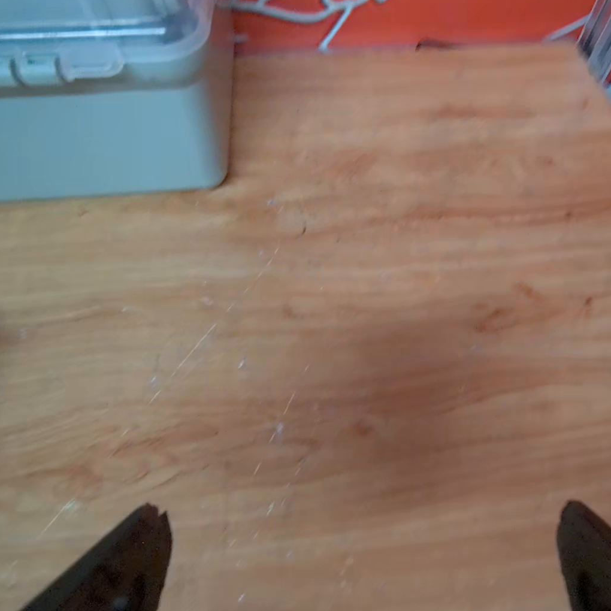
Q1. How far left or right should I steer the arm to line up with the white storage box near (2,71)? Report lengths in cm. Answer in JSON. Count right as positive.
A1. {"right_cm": -17.3}

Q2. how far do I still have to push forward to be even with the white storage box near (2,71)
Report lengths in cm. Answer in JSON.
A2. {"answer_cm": 15.3}

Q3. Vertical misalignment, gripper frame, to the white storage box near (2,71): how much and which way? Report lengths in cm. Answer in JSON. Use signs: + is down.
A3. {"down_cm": -9.1}

